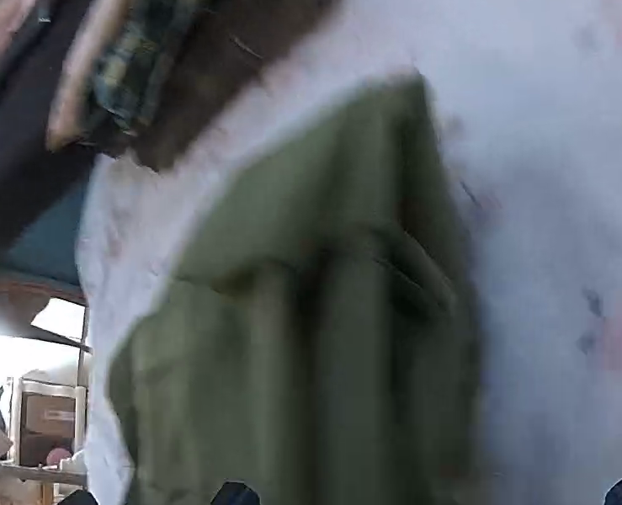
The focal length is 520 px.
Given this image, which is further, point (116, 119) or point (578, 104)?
point (116, 119)

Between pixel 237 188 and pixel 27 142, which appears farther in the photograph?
pixel 27 142

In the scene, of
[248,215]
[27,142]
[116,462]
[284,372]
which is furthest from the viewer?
[27,142]

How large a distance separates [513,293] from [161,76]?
1.021ft

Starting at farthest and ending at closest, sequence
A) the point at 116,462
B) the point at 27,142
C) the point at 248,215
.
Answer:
the point at 27,142
the point at 116,462
the point at 248,215

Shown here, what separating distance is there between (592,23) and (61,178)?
1.976 ft

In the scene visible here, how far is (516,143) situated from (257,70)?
0.792 ft

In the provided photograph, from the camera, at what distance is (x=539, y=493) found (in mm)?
120

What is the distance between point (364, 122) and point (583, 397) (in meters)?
0.098

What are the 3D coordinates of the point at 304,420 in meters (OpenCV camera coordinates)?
(-0.002, 0.039, 0.118)

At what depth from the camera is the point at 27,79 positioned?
615 millimetres

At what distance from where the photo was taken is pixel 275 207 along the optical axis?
13.8cm

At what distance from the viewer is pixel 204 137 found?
0.414 metres

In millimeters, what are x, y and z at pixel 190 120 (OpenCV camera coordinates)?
(-98, -106, 398)

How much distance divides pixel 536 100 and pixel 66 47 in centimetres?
71.8

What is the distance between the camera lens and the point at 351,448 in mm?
112

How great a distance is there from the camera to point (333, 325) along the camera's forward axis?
0.126 meters

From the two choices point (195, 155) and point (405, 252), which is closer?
point (405, 252)

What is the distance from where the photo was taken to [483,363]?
14.8cm

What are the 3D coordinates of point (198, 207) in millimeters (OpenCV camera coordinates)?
(-83, -34, 375)

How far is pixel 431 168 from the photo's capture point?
5.84 inches

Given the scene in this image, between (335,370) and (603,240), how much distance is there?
81 millimetres

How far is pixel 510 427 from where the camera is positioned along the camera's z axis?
5.28 inches
